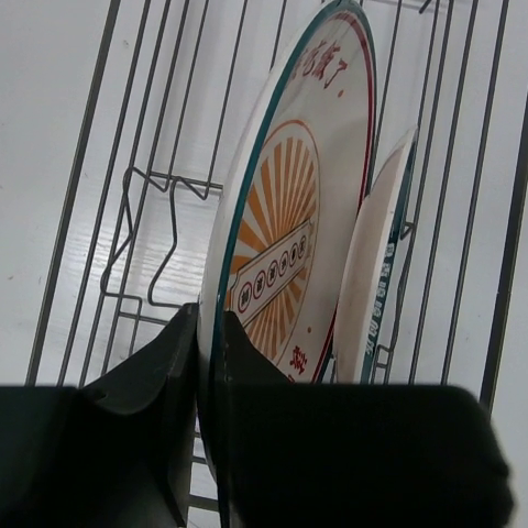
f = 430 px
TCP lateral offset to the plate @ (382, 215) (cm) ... 6.9 to the right
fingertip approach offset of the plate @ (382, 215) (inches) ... 1.8
